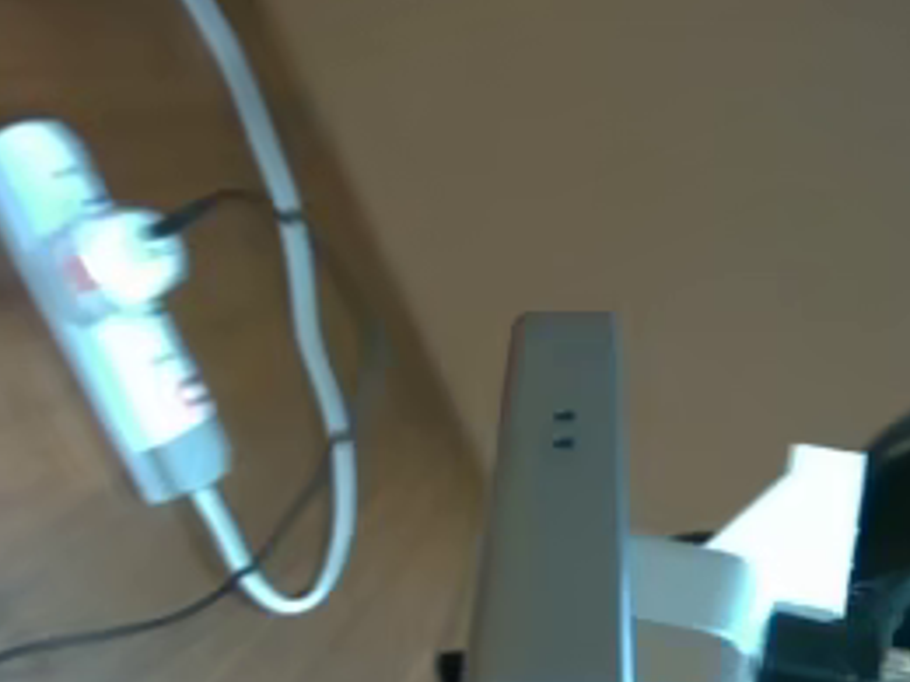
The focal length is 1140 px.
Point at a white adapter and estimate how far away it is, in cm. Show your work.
Pixel: (99, 267)
Edge pixels: (27, 124), (218, 477)
Size in pixels = sqrt((218 - 27)**2 + (477 - 124)**2) = 401 px
Actual size ~ 20.3 cm
Distance = focal length * actual size / size in pixels = 1140 * 20.3 / 401 = 57.7 cm
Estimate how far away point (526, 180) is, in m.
0.918
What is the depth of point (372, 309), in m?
0.910
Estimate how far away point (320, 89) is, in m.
0.926
